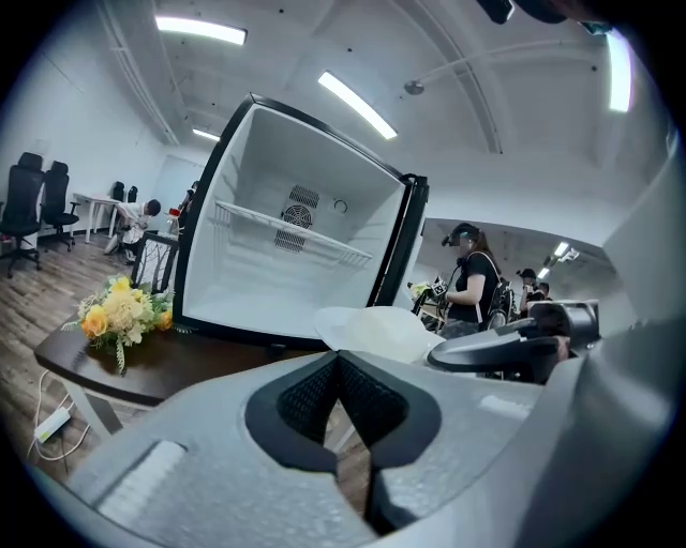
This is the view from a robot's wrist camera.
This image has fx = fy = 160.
<question>What's the camera's distance to point column 210, row 200? Reply in plain English.</question>
<answer>The camera depth at point column 210, row 200 is 21.6 cm.</answer>
<question>Work out how far point column 242, row 323 is from point column 239, row 355. Reply in plain English.</question>
<answer>Measured in 3D, the distance from point column 242, row 323 to point column 239, row 355 is 6.3 cm.</answer>
<question>Can you see whether point column 295, row 255 or point column 242, row 323 is farther from the camera? Reply in plain English.</question>
<answer>Between point column 295, row 255 and point column 242, row 323, the object deeper in the scene is point column 295, row 255.</answer>
<question>Looking at this photo, what's the depth of point column 245, row 271? Reply in plain English.</question>
<answer>The camera sees point column 245, row 271 at a depth of 44.0 cm.</answer>
<question>Based on this photo, what's the distance between point column 210, row 200 and point column 295, row 255? Reply in plain English.</question>
<answer>The segment joining point column 210, row 200 and point column 295, row 255 has a length of 29.8 cm.</answer>
